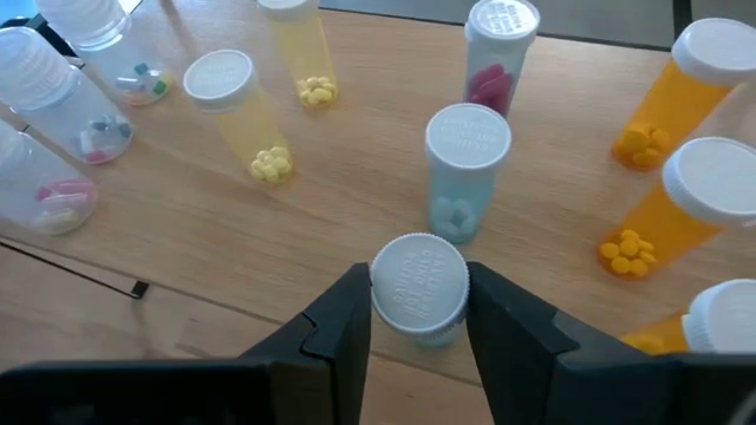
**Question:** Estimate the yellow pill bottle at 221,84's real width, not how big it looks in the image. In cm, please.
**Answer:** Best guess: 2.3 cm.

**Question:** What is the maximum extent of the yellow pill bottle at 221,84? In cm, please.
**Answer:** About 6.5 cm, I think.

**Question:** Who's closer to the camera, the yellow pill bottle at 221,84 or the yellow medicine bottle at 699,202?
**Answer:** It's the yellow medicine bottle.

**Question:** Checking: how far is the white cap at 712,47 from my camera right now? In cm, please.
**Answer:** 12.9 cm or so.

